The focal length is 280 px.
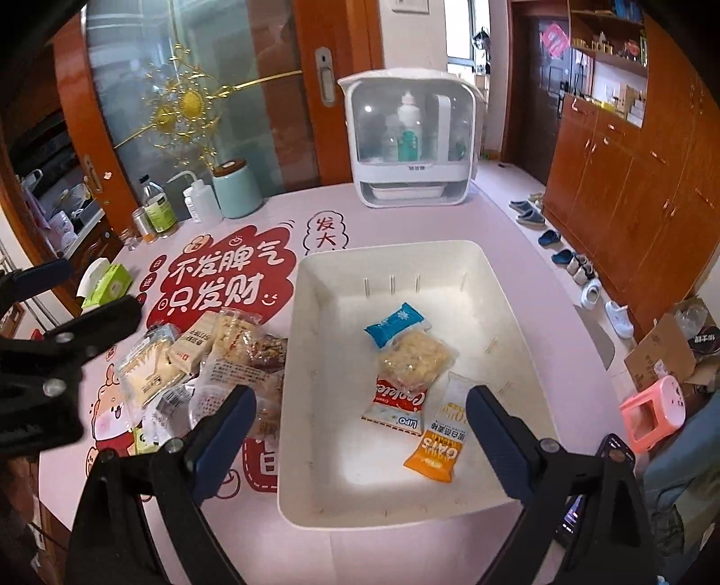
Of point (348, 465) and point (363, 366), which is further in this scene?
point (363, 366)

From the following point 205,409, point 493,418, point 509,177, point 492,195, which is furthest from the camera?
point 509,177

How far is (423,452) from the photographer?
0.835ft

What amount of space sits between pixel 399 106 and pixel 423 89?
62mm

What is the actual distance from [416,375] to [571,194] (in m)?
2.034

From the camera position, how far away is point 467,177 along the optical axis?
0.506 meters

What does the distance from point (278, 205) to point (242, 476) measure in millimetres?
601

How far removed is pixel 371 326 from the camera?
1.182 ft

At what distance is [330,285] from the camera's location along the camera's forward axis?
0.396 m

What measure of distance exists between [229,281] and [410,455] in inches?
16.77

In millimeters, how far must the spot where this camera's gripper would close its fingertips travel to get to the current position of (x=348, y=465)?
193

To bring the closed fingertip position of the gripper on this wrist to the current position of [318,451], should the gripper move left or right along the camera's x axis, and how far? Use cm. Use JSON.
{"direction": "left", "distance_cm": 4.8}

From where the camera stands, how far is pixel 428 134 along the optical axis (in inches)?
18.10

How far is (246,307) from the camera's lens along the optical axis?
0.431m

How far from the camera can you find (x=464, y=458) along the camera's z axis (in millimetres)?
258

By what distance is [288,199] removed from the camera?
658 millimetres

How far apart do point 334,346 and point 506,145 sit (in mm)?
3289

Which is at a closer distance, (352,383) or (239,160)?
(352,383)

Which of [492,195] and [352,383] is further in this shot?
[492,195]

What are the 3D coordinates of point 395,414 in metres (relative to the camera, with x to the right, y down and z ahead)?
(0.038, 0.115, 0.286)

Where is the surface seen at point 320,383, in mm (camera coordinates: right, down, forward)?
(-50, 92, 333)

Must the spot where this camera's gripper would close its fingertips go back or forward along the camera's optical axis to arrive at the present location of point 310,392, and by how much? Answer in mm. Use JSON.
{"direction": "forward", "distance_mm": 175}

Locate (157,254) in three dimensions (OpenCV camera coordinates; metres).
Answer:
(-0.553, -0.151, 0.589)

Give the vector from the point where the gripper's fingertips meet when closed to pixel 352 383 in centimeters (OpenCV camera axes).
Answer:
(-1.1, 5.3, 20.1)

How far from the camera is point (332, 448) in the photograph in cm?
28.0

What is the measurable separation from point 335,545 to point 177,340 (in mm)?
356

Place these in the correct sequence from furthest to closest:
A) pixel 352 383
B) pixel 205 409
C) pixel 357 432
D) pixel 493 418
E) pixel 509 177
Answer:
1. pixel 509 177
2. pixel 352 383
3. pixel 357 432
4. pixel 205 409
5. pixel 493 418
